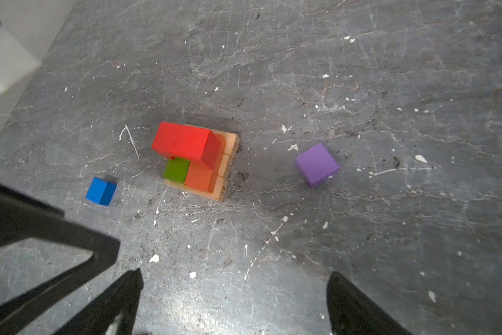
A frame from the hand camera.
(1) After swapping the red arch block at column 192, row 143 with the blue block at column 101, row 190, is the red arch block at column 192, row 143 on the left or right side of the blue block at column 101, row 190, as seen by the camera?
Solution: left
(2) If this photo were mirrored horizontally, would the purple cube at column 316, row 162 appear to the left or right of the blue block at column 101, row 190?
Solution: left
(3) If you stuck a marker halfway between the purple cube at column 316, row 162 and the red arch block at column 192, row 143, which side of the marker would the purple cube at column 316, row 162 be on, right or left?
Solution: right
